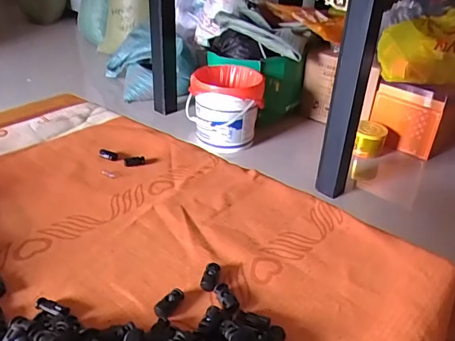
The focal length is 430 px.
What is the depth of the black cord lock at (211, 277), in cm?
39.2
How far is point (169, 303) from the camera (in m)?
0.357
